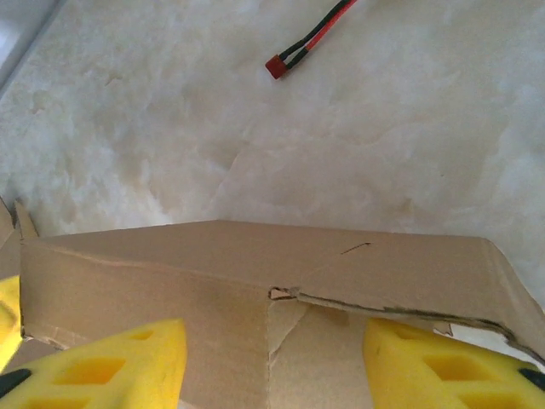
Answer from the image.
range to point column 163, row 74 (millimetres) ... 307
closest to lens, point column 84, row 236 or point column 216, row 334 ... point column 216, row 334
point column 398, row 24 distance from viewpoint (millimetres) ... 203
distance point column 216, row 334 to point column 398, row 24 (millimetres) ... 205
